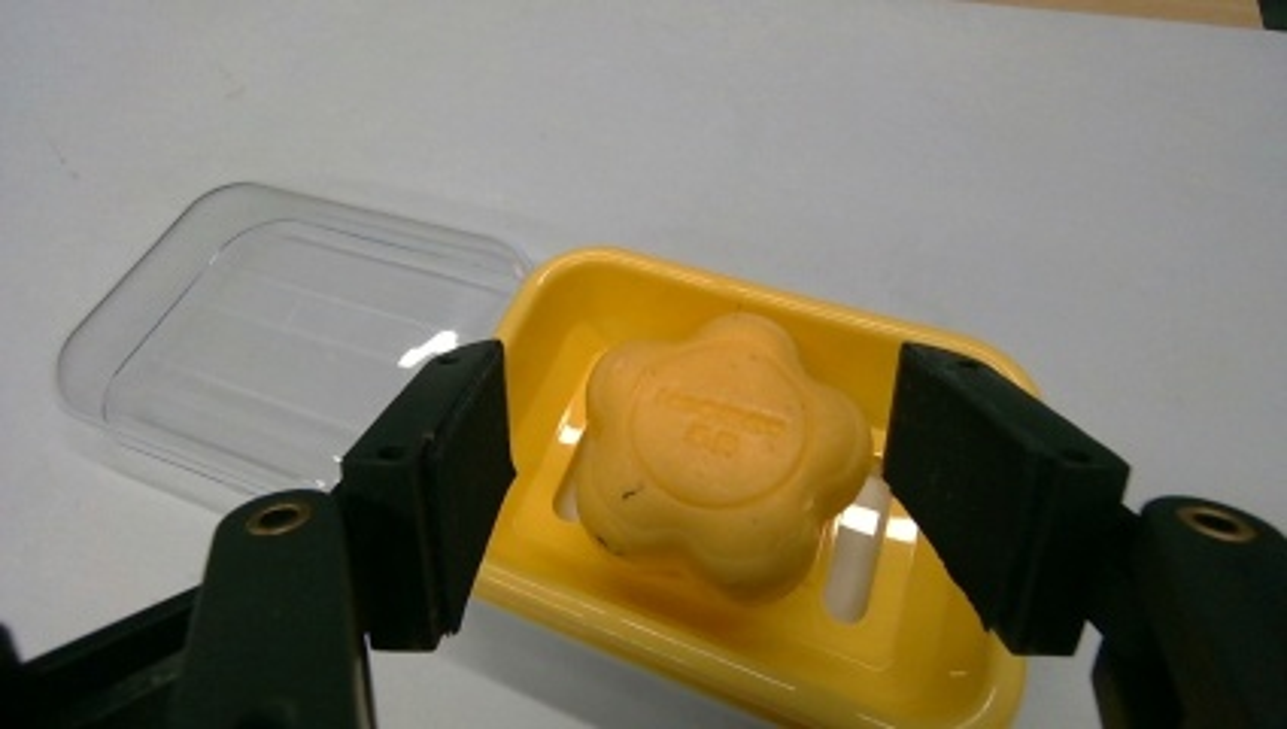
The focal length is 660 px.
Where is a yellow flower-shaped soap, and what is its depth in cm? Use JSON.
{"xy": [723, 448], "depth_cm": 13.4}
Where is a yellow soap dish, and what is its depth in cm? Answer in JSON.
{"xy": [915, 672], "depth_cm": 13.8}
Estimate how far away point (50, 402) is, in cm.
21.1
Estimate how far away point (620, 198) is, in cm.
23.6
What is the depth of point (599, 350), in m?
0.190
